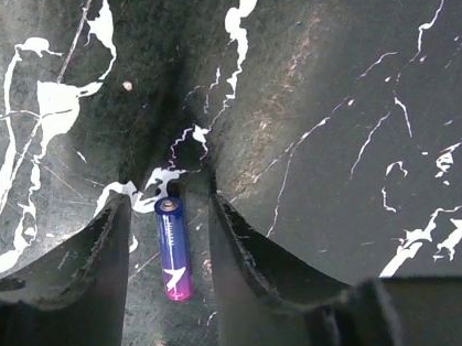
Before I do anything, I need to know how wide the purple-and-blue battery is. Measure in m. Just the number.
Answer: 0.011
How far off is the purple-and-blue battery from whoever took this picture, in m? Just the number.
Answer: 0.151
